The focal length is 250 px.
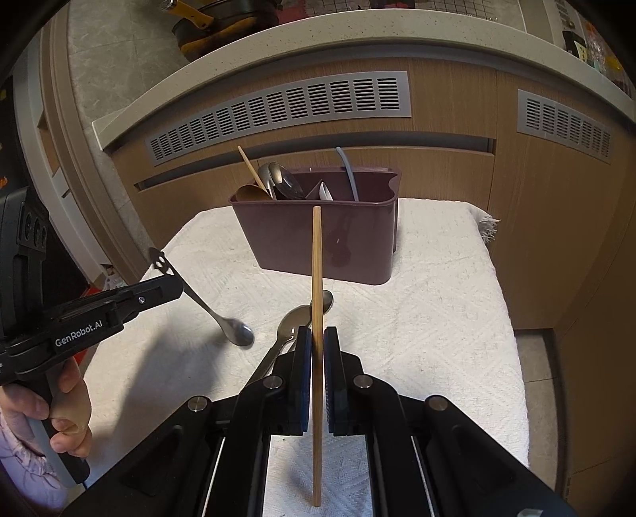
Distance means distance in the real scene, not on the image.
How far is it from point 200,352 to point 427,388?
0.23 meters

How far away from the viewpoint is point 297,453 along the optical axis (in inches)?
6.02

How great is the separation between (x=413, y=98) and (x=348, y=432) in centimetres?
40.8

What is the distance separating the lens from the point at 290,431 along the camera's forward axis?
6.8cm

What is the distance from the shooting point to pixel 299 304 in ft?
0.89

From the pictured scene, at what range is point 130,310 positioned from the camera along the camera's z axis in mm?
119

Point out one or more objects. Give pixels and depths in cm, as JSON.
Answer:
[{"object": "wooden chopstick", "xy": [317, 278], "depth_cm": 15.1}, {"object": "caddy", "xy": [344, 242], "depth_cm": 24.3}, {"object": "white textured cloth", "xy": [437, 318], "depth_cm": 22.1}, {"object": "spoon", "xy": [238, 332], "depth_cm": 23.4}]

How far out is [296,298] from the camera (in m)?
0.28

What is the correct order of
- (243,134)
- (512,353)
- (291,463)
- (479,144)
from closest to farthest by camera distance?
1. (291,463)
2. (512,353)
3. (479,144)
4. (243,134)

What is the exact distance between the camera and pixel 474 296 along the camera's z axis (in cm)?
22.8

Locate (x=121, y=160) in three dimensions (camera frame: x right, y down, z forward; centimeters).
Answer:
(-57.0, -31.8, 48.9)

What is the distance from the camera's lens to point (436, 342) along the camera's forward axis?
0.664 feet

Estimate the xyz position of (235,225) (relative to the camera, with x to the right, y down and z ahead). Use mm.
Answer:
(-153, -84, 436)

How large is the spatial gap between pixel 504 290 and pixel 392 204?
491mm

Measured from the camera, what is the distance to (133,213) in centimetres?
61.0

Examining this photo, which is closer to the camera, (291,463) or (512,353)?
(291,463)

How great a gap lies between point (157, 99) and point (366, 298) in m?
0.55

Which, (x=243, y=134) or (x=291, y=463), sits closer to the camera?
(x=291, y=463)
